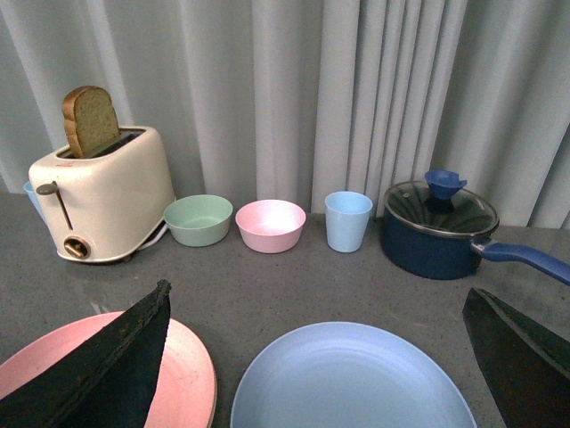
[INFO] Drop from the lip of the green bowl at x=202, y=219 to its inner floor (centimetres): 3.6 cm
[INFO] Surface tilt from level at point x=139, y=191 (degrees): 87°
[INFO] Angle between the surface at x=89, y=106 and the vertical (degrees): 1°
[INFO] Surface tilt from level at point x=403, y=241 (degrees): 86°
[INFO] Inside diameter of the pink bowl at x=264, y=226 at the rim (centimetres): 11.3 cm
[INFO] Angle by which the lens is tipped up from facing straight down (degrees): 60°
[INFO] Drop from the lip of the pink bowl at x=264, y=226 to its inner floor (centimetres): 3.9 cm
